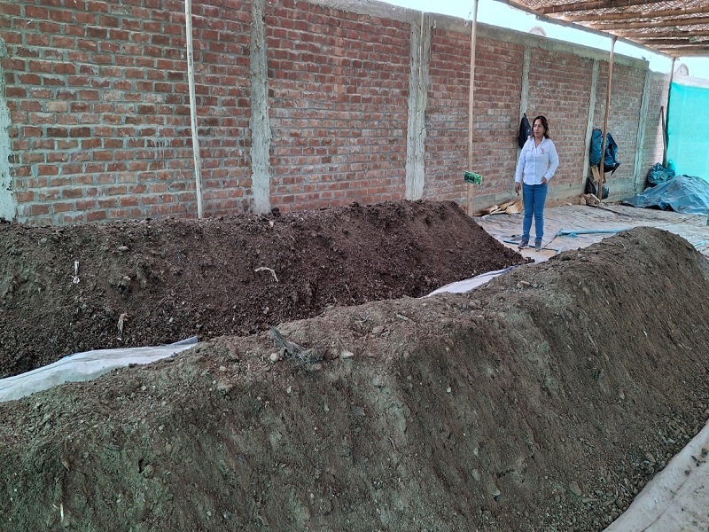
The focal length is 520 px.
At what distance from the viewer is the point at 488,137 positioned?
26.4 feet

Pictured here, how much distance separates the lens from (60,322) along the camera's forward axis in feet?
10.6

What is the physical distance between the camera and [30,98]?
12.6ft

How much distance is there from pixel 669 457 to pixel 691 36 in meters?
9.93

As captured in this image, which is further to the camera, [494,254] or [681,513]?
[494,254]

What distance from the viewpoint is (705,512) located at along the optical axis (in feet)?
7.44

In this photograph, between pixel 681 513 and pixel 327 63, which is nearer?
pixel 681 513

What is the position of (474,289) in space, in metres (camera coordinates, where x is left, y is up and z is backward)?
(-0.80, -0.16, -3.46)

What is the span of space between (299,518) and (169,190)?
3.60 metres

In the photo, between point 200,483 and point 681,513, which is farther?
point 681,513

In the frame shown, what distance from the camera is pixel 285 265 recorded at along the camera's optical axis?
414 cm

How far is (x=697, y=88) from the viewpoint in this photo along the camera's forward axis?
1282 cm

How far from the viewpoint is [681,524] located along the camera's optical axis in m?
2.18

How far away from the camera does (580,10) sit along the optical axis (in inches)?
312

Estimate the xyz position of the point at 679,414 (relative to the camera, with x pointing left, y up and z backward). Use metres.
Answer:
(-1.84, -0.84, -2.96)

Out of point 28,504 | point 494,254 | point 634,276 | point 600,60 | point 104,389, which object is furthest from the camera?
point 600,60

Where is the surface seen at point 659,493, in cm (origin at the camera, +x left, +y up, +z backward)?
(-137, -102, -235)

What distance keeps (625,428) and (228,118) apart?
4.08 metres

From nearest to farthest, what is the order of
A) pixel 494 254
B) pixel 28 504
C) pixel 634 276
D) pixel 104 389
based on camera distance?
pixel 28 504 < pixel 104 389 < pixel 634 276 < pixel 494 254

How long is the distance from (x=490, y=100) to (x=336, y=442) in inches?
278

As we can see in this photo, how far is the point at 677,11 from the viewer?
25.9ft

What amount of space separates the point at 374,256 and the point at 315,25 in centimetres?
263

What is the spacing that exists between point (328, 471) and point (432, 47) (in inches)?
243
